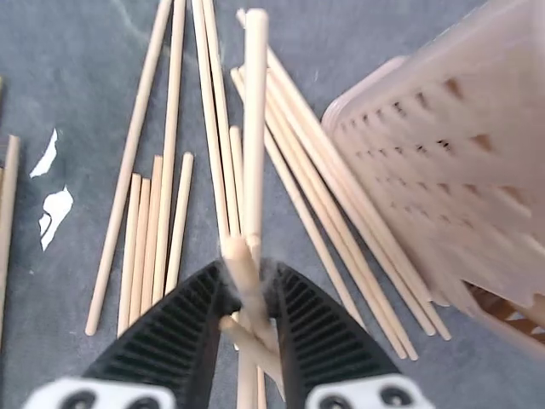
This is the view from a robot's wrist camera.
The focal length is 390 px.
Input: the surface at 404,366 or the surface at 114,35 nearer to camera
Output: the surface at 114,35
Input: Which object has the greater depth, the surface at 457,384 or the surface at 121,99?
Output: the surface at 457,384
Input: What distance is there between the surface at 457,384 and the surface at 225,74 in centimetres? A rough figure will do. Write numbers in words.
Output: twenty-four centimetres
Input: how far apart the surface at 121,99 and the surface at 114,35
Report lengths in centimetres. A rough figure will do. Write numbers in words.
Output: three centimetres
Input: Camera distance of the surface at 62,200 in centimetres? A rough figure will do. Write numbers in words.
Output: twenty-one centimetres
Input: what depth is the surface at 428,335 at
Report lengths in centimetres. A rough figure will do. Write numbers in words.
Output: twenty-four centimetres
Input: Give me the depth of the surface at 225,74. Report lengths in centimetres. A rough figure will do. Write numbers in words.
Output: twenty-two centimetres
